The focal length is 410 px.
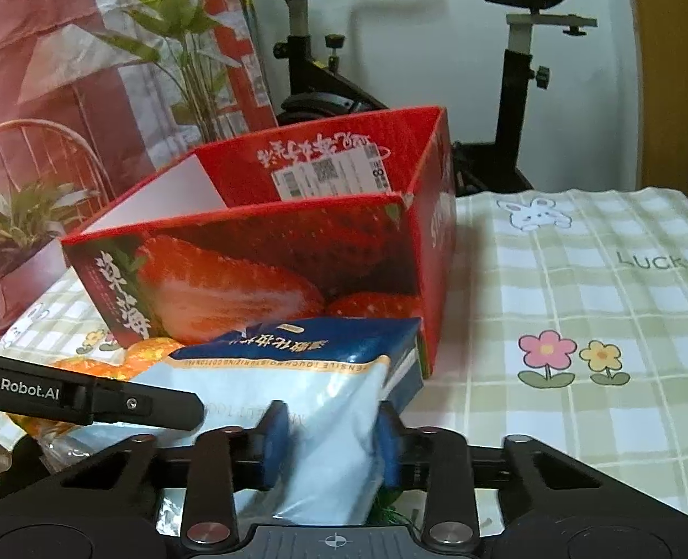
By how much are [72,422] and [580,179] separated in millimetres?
1331

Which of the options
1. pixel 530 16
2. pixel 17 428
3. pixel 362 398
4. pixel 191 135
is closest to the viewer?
pixel 362 398

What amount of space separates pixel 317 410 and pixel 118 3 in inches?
36.68

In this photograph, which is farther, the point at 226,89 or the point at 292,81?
the point at 292,81

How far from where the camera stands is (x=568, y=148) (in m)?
1.069

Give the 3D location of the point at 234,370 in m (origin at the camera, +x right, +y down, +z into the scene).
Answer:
(-0.048, 0.039, 0.172)

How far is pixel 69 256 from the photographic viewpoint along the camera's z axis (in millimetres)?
315

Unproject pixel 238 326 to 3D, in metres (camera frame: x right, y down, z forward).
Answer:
(-0.076, 0.033, 0.290)

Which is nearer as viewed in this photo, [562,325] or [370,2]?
[562,325]

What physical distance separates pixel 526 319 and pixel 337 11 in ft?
4.261

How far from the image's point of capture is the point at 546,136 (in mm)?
1085

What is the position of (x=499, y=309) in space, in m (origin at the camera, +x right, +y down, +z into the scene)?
(0.121, 0.022, 0.306)

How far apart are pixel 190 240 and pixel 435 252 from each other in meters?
0.160

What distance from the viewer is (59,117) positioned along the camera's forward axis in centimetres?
60.1

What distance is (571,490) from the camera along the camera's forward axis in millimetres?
60

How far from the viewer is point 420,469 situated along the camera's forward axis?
90 mm

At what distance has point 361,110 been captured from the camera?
106.0cm

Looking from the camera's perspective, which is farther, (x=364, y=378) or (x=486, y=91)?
(x=486, y=91)

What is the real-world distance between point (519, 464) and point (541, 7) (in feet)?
3.066

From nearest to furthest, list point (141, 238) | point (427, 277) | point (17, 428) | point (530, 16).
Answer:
point (427, 277), point (141, 238), point (17, 428), point (530, 16)

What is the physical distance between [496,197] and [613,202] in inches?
5.98

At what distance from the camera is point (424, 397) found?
0.252 m

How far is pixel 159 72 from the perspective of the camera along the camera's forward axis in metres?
0.767
